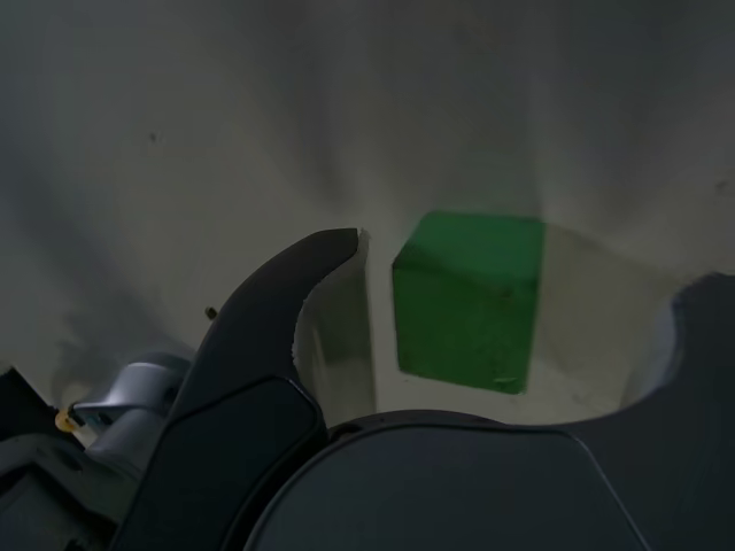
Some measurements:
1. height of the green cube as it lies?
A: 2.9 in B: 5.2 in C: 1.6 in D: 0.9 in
C
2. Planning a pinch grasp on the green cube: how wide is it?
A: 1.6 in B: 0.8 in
A
